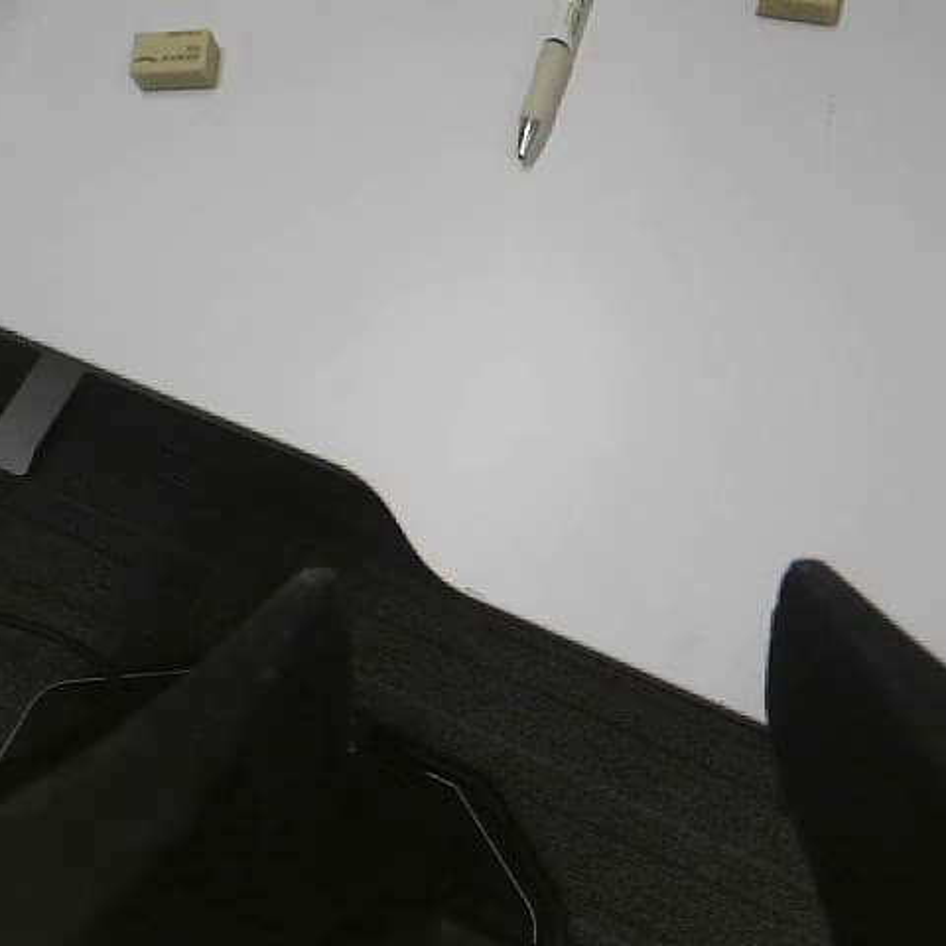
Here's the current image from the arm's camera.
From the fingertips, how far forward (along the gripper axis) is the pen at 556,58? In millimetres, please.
320 mm
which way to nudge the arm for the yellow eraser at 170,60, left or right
left
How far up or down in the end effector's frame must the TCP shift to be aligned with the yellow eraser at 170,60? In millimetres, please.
48 mm up
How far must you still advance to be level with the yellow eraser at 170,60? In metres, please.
0.332 m
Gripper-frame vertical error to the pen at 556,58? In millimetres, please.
50 mm up
